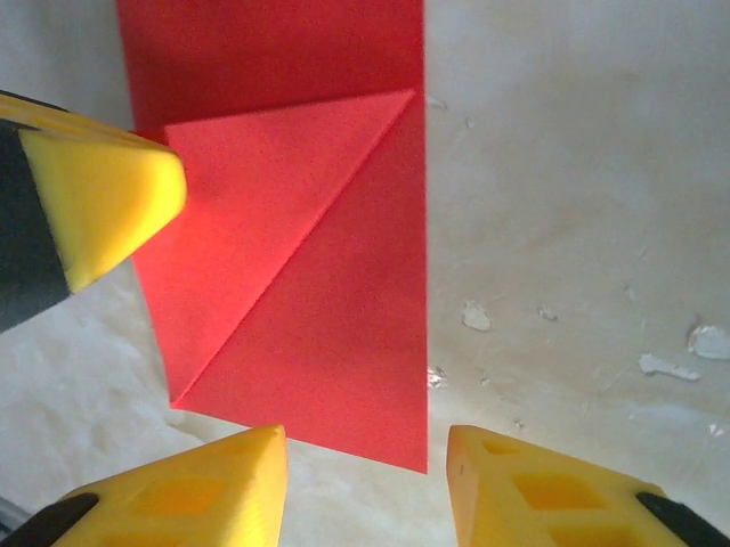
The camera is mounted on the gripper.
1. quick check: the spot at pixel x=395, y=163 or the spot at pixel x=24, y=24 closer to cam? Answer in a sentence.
Of the two, the spot at pixel x=395, y=163 and the spot at pixel x=24, y=24, the one nearest the camera is the spot at pixel x=395, y=163.
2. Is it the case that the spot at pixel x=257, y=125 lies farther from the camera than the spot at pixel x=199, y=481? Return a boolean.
True
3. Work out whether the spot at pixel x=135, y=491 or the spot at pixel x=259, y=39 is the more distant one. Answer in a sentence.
As for the spot at pixel x=135, y=491 and the spot at pixel x=259, y=39, the farther away is the spot at pixel x=259, y=39.
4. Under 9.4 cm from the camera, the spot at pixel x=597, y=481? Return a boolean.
True
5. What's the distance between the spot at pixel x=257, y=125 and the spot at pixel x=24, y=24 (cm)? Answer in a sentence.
The vector from the spot at pixel x=257, y=125 to the spot at pixel x=24, y=24 has a length of 11.4 cm.
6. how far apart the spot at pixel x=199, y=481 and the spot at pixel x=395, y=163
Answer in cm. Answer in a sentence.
The distance separating the spot at pixel x=199, y=481 and the spot at pixel x=395, y=163 is roughly 8.0 cm.
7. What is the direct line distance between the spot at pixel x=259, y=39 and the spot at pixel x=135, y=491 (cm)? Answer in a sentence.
A string stretched from the spot at pixel x=259, y=39 to the spot at pixel x=135, y=491 would measure 11.1 cm.
